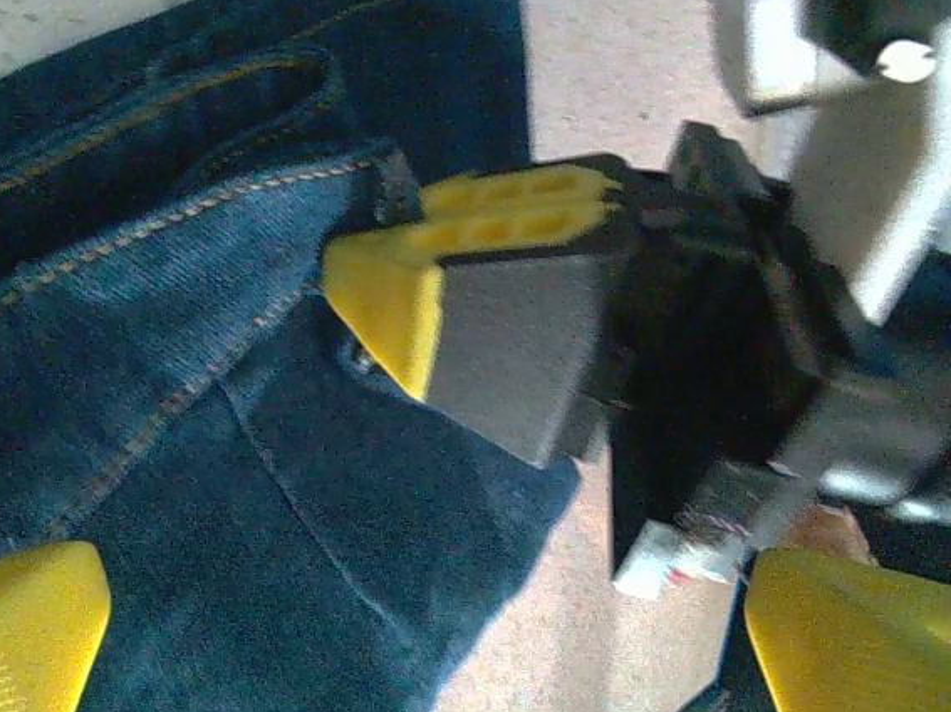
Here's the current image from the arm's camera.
the denim @ (121, 369) along-axis offset from fingertips = 5.4 centimeters.
left or right from the fingertips to the denim @ (121, 369) = Left.
